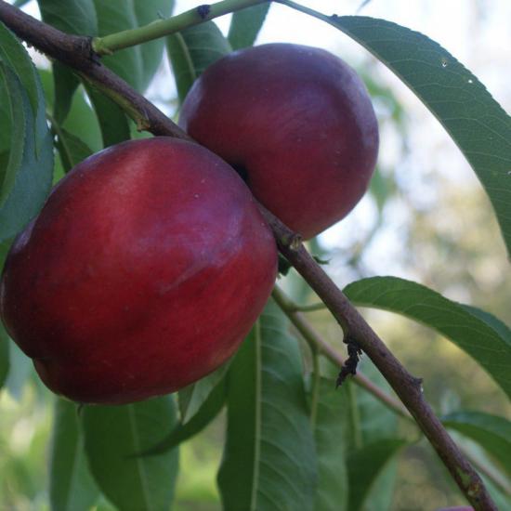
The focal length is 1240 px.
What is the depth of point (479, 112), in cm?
35.4
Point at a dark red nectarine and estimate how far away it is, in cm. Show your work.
Location: (289, 129)
Endpoints: (215, 62), (361, 194)
Span in pixels = √((361 - 215)² + (194 - 62)²) = 197 px
True span ≈ 5.9 cm
Distance = focal length · true span / span in pixels = 1240 · 5.9 / 197 = 37.1 cm
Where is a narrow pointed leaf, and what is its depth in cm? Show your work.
Location: (193, 422)
Endpoints: (142, 455), (225, 393)
Span in pixels = √((225 - 142)² + (455 - 393)²) = 104 px
True span ≈ 3.6 cm
Distance = focal length · true span / span in pixels = 1240 · 3.6 / 104 = 42.9 cm
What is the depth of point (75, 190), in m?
0.326
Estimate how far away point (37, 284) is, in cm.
31.8
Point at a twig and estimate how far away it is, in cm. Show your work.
Location: (333, 353)
Endpoints: (273, 295), (414, 422)
Span in pixels = √((414 - 273)² + (422 - 295)²) = 190 px
True span ≈ 6.8 cm
Distance = focal length · true span / span in pixels = 1240 · 6.8 / 190 = 44.4 cm
